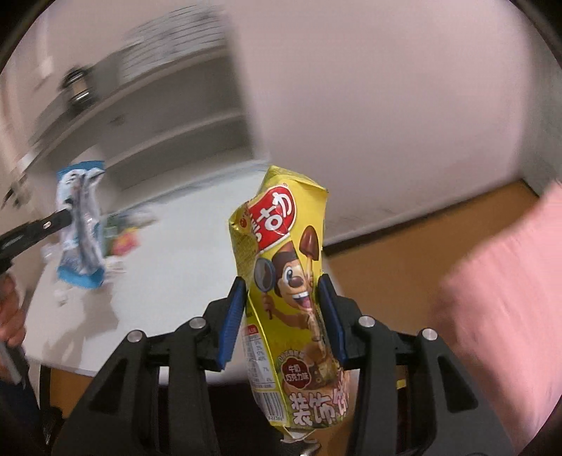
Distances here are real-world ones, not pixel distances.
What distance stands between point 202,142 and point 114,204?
0.330 m

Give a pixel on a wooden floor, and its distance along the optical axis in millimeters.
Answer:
(404, 246), 1020 millimeters

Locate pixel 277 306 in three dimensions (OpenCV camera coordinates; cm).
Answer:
(-0.2, 3.5, 9.7)

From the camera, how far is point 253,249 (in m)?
0.109

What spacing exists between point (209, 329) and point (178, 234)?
29.7cm

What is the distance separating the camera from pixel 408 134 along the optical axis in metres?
0.731

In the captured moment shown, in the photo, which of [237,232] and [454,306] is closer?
[237,232]

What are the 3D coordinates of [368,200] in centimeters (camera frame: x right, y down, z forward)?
(39.2, -14.1, 92.5)

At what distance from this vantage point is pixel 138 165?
1.757ft

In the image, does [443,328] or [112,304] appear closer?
[112,304]

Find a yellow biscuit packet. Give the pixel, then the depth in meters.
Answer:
[285, 267], 0.099 meters

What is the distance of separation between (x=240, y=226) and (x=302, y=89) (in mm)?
620

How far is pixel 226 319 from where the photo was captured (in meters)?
0.079

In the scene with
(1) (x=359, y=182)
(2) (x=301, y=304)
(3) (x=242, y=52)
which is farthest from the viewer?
(1) (x=359, y=182)

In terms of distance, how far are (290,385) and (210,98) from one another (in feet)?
2.067

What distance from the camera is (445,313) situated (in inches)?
16.50

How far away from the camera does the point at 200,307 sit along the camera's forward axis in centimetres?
22.3

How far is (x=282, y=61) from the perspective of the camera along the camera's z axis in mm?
492

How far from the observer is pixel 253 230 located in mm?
111
